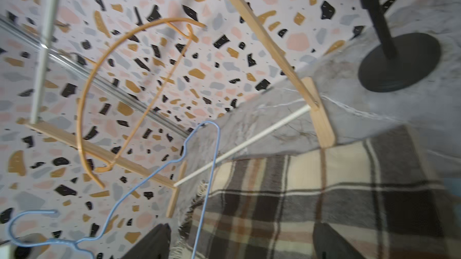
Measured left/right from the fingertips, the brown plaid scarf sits 0.158 meters to the right.
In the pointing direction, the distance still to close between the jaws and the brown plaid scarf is 0.108 meters.
